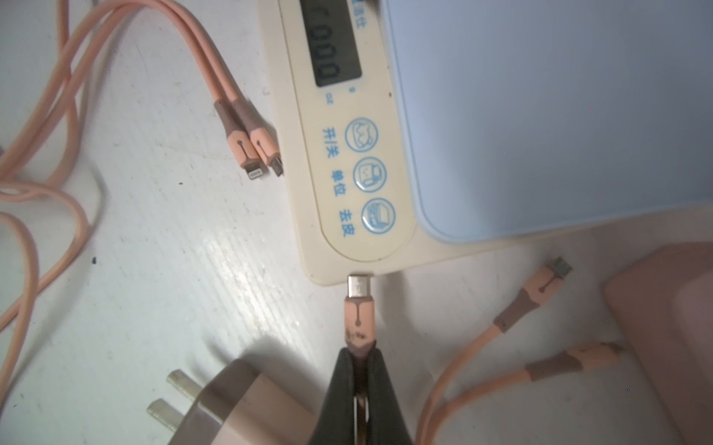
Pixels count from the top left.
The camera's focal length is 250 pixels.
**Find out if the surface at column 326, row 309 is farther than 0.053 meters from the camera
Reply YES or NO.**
YES

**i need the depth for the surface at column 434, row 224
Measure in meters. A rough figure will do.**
About 0.08 meters

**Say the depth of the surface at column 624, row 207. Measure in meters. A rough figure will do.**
About 0.08 meters

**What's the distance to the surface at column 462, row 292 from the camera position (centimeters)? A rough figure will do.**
About 11 centimeters

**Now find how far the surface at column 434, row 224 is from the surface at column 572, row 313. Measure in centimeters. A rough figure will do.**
About 8 centimeters

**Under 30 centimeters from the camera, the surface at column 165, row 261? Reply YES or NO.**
YES

